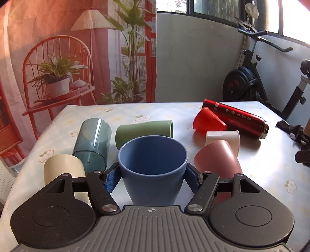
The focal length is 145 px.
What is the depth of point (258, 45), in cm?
96.6
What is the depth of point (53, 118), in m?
0.687
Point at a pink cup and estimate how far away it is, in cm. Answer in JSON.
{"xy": [218, 161], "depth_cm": 19.4}
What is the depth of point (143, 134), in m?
0.254
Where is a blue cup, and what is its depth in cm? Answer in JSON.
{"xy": [153, 167], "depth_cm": 15.8}
